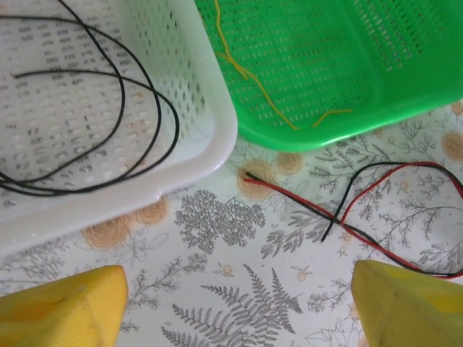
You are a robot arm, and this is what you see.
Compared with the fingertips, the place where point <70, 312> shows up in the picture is lower.
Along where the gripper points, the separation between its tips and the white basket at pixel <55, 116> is 186 mm.
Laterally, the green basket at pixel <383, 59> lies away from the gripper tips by 173 mm right.
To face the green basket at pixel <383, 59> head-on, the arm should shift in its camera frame up.
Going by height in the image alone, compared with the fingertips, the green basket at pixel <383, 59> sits higher.
